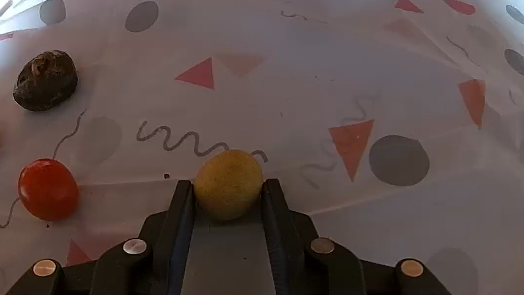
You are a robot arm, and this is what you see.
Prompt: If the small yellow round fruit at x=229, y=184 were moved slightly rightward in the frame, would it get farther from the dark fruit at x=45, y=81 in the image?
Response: Yes.

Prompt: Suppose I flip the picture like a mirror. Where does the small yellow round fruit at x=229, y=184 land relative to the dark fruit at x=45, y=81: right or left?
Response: Left.

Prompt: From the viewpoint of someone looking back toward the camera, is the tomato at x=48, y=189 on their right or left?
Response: Right.

